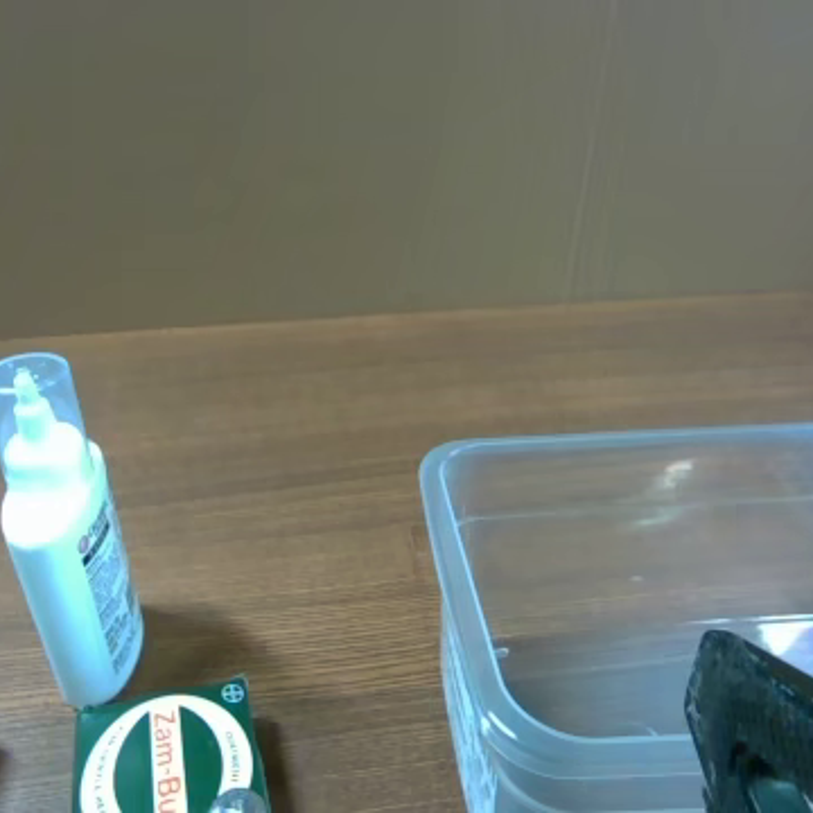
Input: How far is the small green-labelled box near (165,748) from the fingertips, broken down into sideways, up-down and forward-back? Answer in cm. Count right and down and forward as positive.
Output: -5.8, 13.7, 9.8
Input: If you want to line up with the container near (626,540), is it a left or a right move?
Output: right
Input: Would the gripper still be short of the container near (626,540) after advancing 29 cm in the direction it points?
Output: no
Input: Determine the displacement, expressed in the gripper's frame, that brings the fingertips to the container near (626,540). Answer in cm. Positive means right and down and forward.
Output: 11.4, 10.4, 16.9
